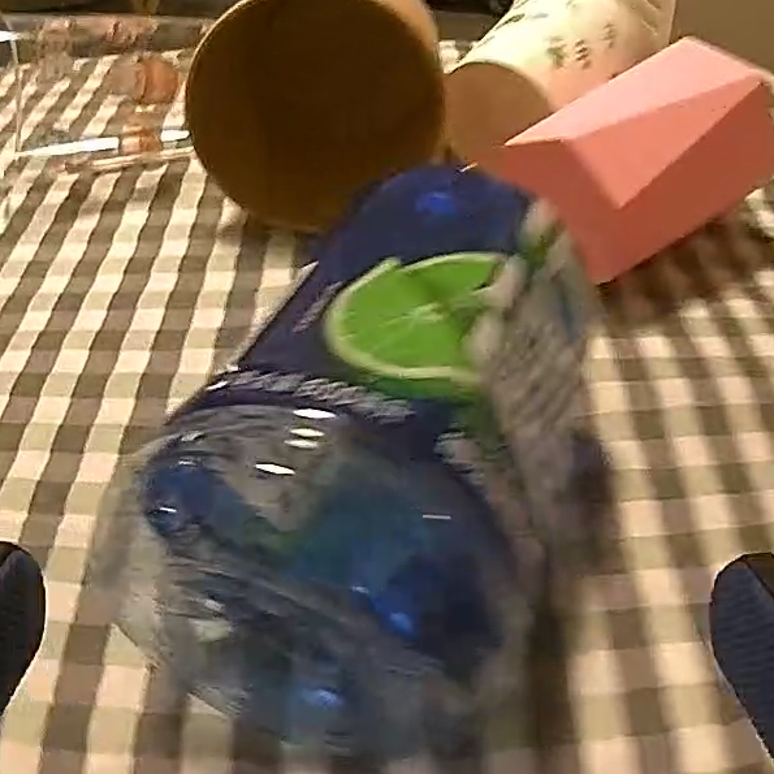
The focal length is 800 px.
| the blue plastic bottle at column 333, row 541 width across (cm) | 6.3 |
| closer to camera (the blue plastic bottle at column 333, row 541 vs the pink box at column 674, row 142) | blue plastic bottle |
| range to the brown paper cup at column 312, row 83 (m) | 0.291 |
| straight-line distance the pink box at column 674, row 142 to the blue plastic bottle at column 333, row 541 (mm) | 181 |
